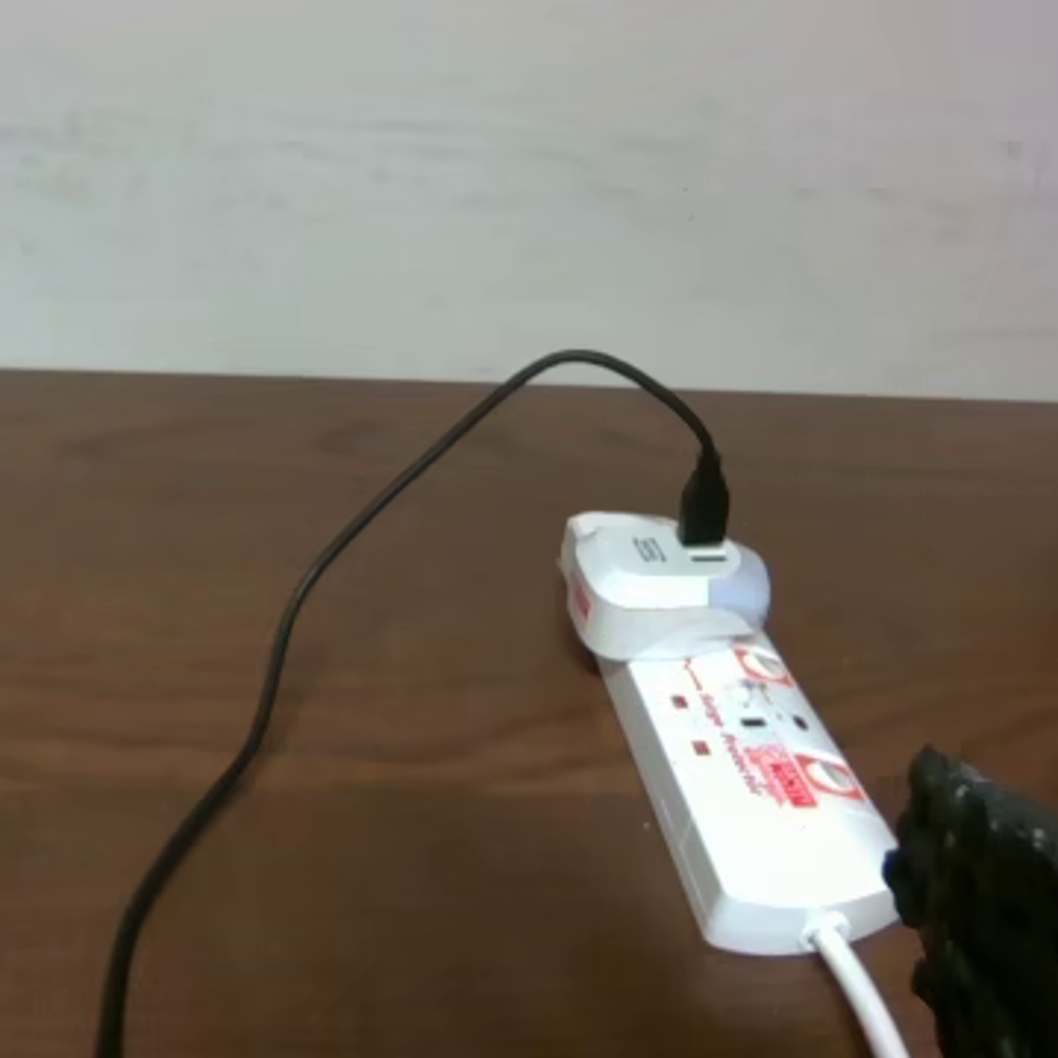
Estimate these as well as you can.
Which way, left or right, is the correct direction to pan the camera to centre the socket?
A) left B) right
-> B)
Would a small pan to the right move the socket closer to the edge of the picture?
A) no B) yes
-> A)
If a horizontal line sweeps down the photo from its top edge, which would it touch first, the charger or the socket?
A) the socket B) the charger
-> B)
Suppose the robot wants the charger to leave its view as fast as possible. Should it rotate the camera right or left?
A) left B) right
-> A)
